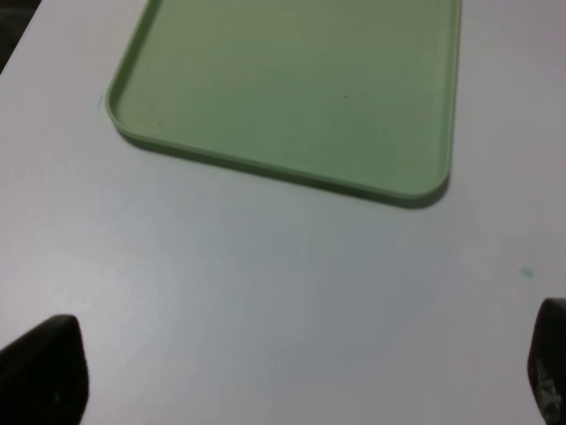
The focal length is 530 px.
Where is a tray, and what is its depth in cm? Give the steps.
Pixel: (301, 80)
Opposite edges: (112, 84), (455, 105)
Size in the image = √((455 − 112)² + (105 − 84)²) = 344 px
Actual size ≈ 28.2 cm
Distance from the camera = focal length × actual size / size in the image = 530 × 28.2 / 344 = 43.4 cm
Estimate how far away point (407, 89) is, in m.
0.466
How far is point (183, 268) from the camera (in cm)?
37.5
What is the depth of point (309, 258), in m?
0.388
